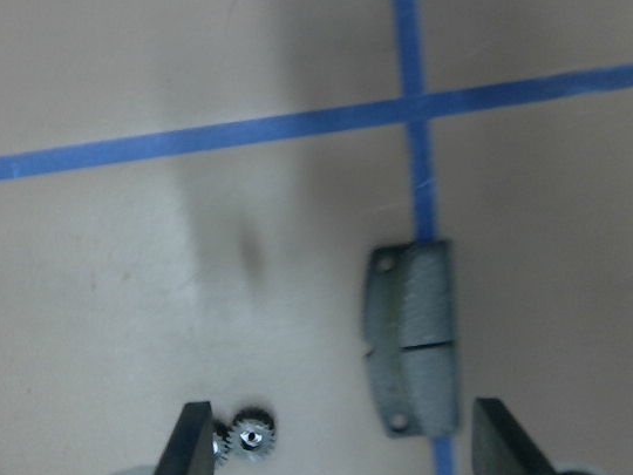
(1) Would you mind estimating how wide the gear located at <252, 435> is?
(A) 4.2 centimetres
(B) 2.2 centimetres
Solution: (B) 2.2 centimetres
